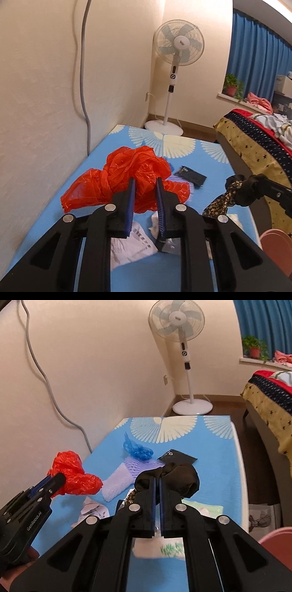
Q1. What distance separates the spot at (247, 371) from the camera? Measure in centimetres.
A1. 97.3 cm

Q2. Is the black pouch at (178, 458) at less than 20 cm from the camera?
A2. No

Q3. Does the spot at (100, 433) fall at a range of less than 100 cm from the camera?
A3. Yes

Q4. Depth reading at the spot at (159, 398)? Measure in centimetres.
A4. 105.1 cm

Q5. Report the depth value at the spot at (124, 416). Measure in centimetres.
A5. 64.6 cm

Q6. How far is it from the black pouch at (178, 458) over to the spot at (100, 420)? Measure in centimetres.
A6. 32.7 cm

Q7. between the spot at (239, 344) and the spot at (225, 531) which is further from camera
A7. The spot at (239, 344)

